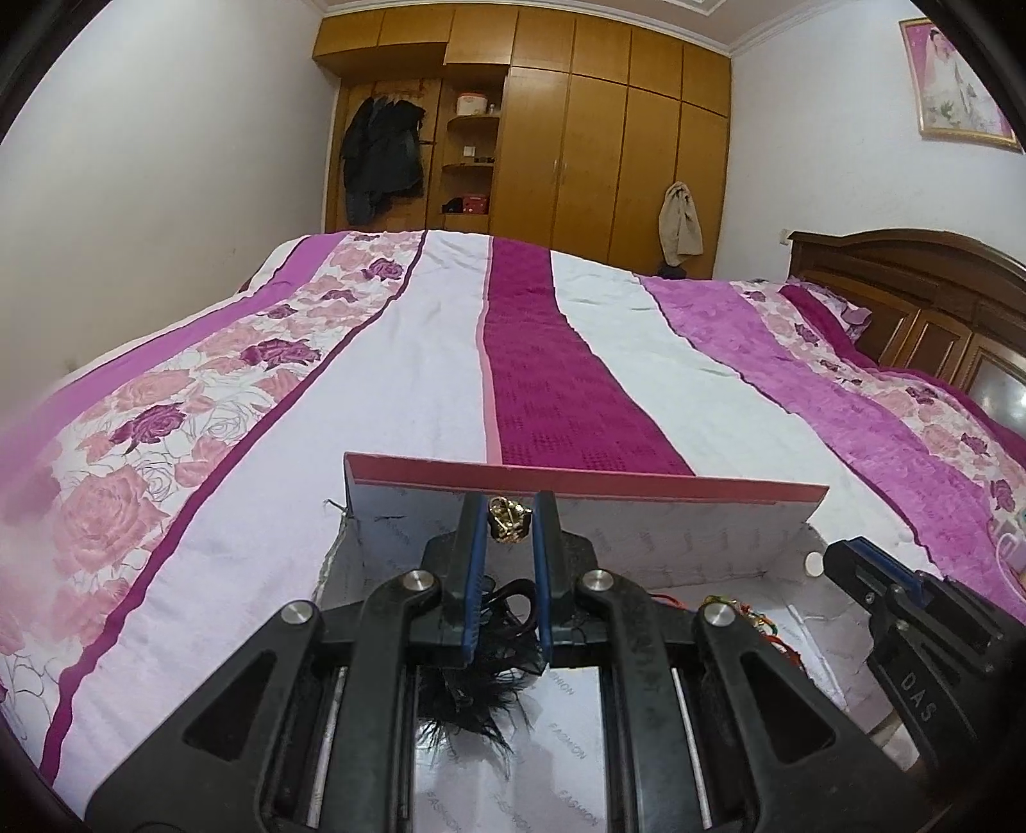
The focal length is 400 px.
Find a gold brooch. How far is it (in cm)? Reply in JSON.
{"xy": [510, 521], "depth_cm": 12.2}
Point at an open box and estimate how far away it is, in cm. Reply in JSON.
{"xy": [706, 539], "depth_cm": 19.0}
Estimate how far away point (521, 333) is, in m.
0.65
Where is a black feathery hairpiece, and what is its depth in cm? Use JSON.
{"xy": [478, 699], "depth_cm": 12.9}
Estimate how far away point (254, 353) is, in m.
0.43
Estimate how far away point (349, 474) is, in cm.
15.7
